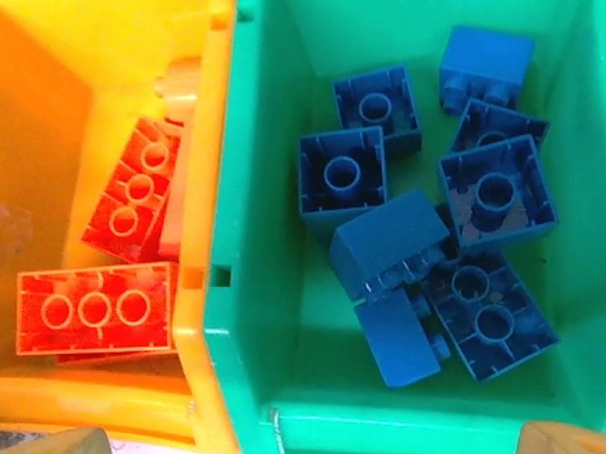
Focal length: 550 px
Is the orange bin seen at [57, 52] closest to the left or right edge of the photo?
Left.

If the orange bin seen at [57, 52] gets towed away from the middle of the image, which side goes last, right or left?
Right.

